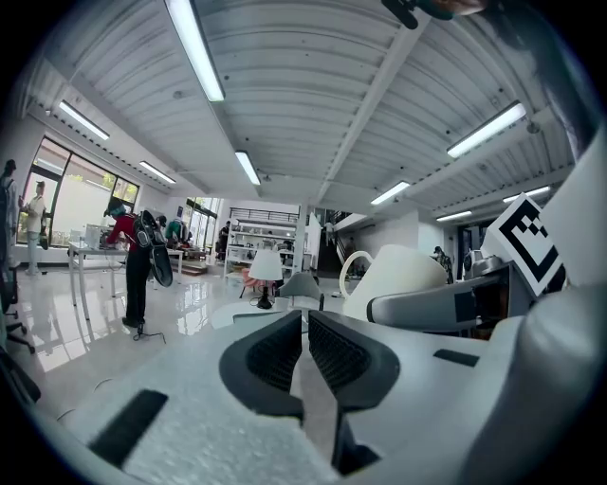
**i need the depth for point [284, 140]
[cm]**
215.7

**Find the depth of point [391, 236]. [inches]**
191.8

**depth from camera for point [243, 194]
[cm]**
439.0

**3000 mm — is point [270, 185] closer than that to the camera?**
no

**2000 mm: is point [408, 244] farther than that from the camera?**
yes

